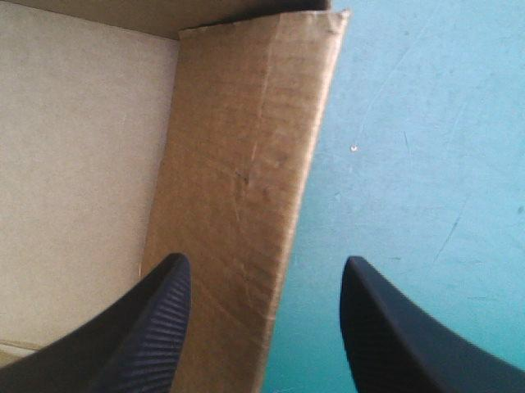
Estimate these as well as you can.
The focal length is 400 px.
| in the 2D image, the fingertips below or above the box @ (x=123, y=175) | Below. |
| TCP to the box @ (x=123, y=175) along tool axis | 9.7 centimeters. |
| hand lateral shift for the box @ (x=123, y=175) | Left: 7.4 centimeters. |
